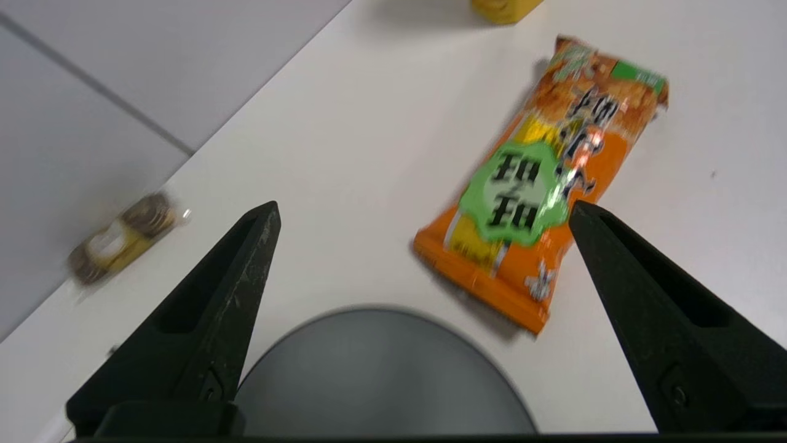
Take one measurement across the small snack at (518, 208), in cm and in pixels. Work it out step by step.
Physical size ≈ 19.7 cm
Edge pixels: (472, 293), (605, 55)
Apparent size = √((605 - 472)² + (293 - 55)²) = 273 px
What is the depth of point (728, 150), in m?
0.28
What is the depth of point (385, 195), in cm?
34.5
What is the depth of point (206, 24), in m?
0.35
